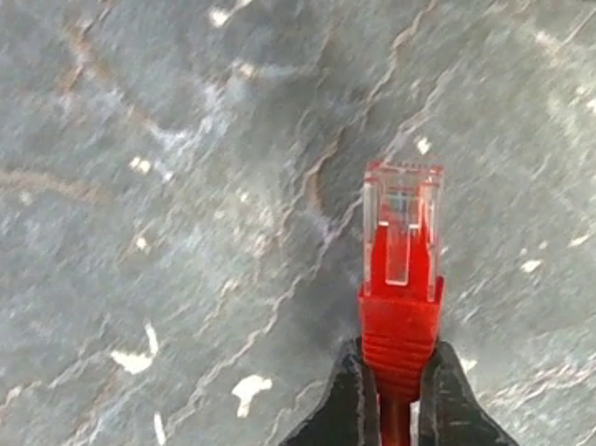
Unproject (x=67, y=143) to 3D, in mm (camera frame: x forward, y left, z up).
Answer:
(143, 42, 15)

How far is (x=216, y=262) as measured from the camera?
147 mm

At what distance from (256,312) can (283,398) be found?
0.82 inches

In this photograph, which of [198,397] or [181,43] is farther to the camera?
[198,397]

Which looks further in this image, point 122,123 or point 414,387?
point 122,123

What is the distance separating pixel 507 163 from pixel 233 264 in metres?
0.057

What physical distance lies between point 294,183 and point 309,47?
0.083 ft

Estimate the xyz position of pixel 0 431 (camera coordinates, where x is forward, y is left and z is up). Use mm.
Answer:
(165, 64, -46)

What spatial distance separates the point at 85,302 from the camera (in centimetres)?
15.3

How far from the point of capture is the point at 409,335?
120 millimetres

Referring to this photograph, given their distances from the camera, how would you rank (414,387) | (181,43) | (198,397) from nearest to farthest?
(414,387)
(181,43)
(198,397)

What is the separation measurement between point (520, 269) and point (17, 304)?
102mm

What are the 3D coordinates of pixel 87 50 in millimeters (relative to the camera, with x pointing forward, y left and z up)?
(137, 37, 30)

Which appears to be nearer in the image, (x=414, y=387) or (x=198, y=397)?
(x=414, y=387)

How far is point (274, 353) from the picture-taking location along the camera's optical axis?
0.152 metres

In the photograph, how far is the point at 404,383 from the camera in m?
0.112

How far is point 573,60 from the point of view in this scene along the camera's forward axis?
127mm

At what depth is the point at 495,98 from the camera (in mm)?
131

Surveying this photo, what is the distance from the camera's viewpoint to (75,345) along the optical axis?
15.7 cm

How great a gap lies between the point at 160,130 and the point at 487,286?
2.75 inches

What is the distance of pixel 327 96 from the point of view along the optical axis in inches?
5.29

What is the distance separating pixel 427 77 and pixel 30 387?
0.105 m

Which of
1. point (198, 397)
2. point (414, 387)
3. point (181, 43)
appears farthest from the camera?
point (198, 397)
